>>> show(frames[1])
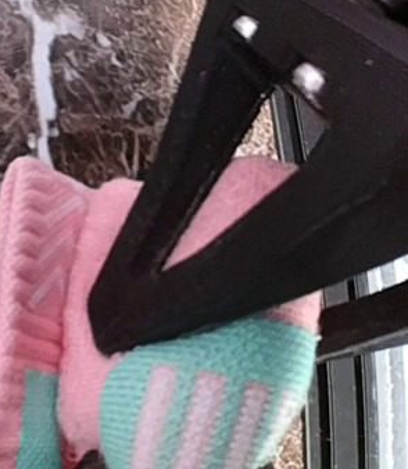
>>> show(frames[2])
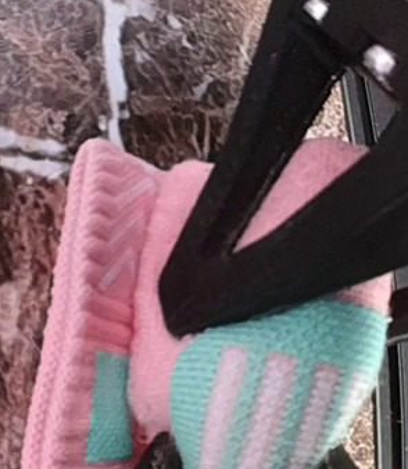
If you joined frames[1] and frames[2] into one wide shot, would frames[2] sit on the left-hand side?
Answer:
yes
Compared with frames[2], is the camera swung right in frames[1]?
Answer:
yes
